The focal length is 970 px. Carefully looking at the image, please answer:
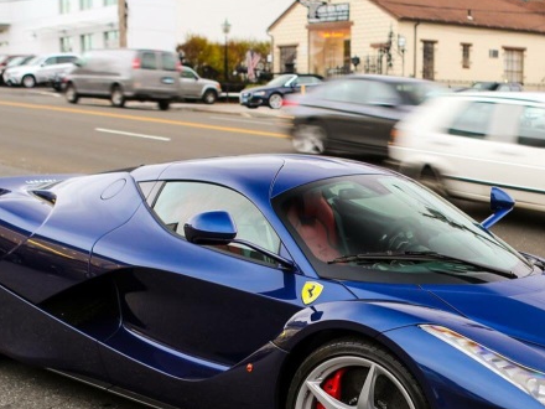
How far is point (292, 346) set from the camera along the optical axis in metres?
3.64

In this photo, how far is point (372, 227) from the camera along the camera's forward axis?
4160 millimetres

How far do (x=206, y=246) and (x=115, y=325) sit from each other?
0.58 meters

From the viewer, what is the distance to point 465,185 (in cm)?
1062

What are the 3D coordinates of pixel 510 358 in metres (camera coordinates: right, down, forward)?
(0.81, 0.52, 3.20)

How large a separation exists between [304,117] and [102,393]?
11.0 meters

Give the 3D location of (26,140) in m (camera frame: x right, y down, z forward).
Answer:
(-4.29, -1.10, 18.08)

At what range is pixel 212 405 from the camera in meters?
3.95

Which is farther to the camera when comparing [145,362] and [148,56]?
[148,56]

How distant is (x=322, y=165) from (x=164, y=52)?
2704 centimetres

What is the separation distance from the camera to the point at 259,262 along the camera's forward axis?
4008mm

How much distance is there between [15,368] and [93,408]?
765mm

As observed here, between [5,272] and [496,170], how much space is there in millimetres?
6524

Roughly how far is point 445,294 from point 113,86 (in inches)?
1078

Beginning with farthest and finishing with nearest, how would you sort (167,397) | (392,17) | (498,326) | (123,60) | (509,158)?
(392,17) → (123,60) → (509,158) → (167,397) → (498,326)

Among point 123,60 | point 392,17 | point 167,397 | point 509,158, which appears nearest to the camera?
point 167,397

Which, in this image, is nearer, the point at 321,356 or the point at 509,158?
the point at 321,356

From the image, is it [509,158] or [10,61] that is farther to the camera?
[10,61]

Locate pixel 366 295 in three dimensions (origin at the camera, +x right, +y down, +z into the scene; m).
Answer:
(0.35, 0.34, 3.63)

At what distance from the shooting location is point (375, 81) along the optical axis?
48.8ft

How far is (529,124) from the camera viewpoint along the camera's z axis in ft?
33.3

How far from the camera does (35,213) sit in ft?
16.8

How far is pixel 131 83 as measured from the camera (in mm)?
29950
